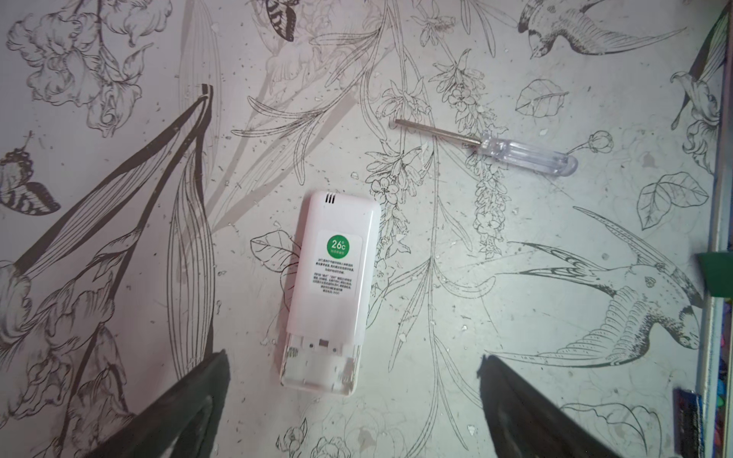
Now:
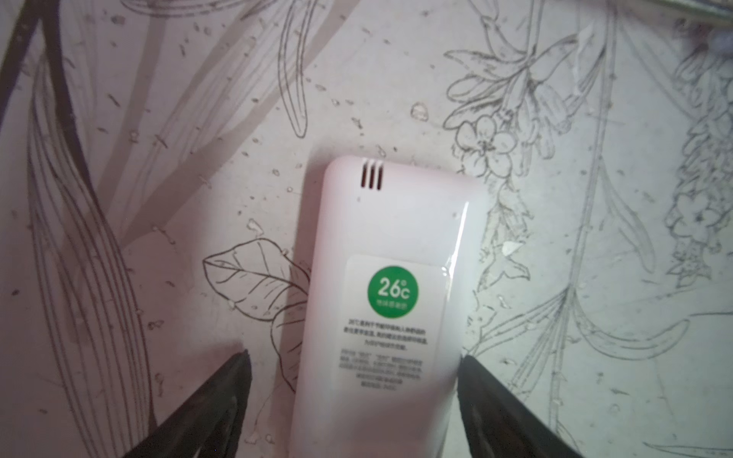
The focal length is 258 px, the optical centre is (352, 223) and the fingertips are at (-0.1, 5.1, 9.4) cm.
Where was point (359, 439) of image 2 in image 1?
[321, 320]
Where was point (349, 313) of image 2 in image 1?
[318, 255]
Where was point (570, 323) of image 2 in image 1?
[434, 277]
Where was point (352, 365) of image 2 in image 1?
[319, 281]
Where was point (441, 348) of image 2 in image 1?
[360, 273]
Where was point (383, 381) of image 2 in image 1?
[333, 289]
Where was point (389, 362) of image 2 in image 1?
[336, 279]
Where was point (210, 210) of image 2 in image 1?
[257, 216]
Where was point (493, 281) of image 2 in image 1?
[392, 254]
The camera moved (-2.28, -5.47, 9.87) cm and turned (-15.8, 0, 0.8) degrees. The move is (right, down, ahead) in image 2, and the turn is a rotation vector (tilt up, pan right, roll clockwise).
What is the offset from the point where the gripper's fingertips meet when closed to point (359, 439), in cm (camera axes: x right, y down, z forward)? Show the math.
Match in image 1: (321, 320)
Lens distortion: small
With the camera's turn undone = (321, 320) rotated by (15.8, 0, -0.8) degrees = (324, 245)
Shift in y = 245 - 439 = -194 px
Pixels from centre = 245 - 223 = 22 px
Depth = (focal length * move down - pixels from centre * move ahead) / shift = (258 * (-5.47) - 22 * 9.87) / (-194) = (-1411.26 - 217.14) / (-194) = -1628.4 / (-194) = 8.4 cm
Right of the camera ~ 0.2 cm
Down from the camera ~ 6.6 cm
Offset = (right, down, depth) - fingertips = (0.2, 6.6, 8.4) - (-0.1, 5.1, 9.4) = (0.3, 1.5, -1.0) cm
Between the fingers? yes
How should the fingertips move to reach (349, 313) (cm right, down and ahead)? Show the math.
Match in image 1: (318, 255)
Lens distortion: small
With the camera's turn undone = (318, 255) rotated by (15.8, 0, -0.8) degrees = (318, 184)
Shift in y = 184 - 313 = -129 px
Pixels from centre = 184 - 223 = -39 px
Depth = (focal length * move down - pixels from centre * move ahead) / shift = (258 * (-5.47) - (-39) * 9.87) / (-129) = (-1411.26 - (-384.93)) / (-129) = -1026.33 / (-129) = 8.0 cm
Right of the camera ~ -0.1 cm
Down from the camera ~ 2.6 cm
Offset = (right, down, depth) - fingertips = (-0.1, 2.6, 8.0) - (-0.1, 5.1, 9.4) = (0.0, -2.5, -1.4) cm
Between the fingers? no
